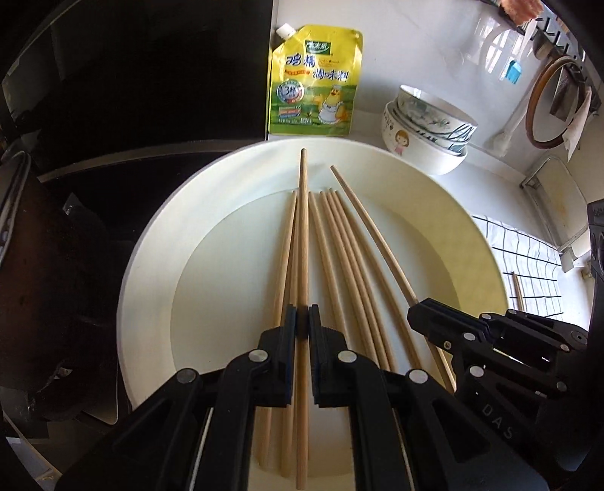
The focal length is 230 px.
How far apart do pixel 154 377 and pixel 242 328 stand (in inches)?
2.92

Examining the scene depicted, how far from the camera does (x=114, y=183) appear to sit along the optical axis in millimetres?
235

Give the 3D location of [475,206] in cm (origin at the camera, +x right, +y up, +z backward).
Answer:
(29.7, 8.1, -30.9)

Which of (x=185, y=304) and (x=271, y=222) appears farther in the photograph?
(x=271, y=222)

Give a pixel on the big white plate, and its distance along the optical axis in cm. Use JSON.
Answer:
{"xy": [158, 264], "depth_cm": 13.8}

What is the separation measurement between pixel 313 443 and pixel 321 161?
0.768ft

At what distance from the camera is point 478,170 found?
37.0 centimetres

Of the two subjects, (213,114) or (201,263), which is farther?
(213,114)

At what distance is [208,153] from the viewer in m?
0.272

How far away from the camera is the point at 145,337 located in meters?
0.115

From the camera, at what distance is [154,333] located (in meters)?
0.127

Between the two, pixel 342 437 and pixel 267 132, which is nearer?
pixel 342 437

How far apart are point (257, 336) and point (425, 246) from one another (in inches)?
7.20

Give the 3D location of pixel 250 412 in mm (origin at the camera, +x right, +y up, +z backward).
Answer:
(-15, -46, -54)

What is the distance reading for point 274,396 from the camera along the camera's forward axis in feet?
0.211

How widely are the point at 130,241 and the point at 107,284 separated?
0.068m

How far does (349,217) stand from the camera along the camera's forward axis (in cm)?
21.3

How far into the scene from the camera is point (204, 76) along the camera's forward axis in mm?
187
